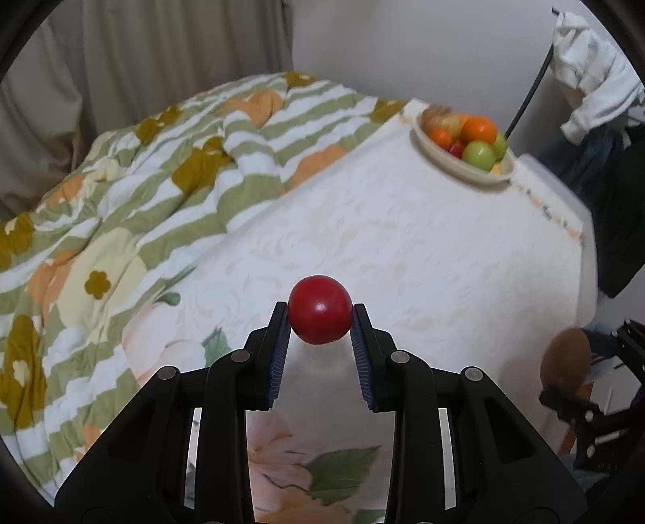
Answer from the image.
Q1. If the robot turns its camera a little to the right, does the red fruit seen at column 455, row 150 move toward the middle of the view?
A1. Yes

Q2. Suppose the image were accidentally flipped horizontally. Would the red cherry tomato seen at column 319, row 312 then show up to the right or left of the red fruit seen at column 455, row 150?
A2. Right

Q3. A gripper starting at the camera moves straight at a fixed speed. Which of the red fruit seen at column 455, row 150 or the red cherry tomato seen at column 319, row 312 takes less time to reach?
A3. The red cherry tomato

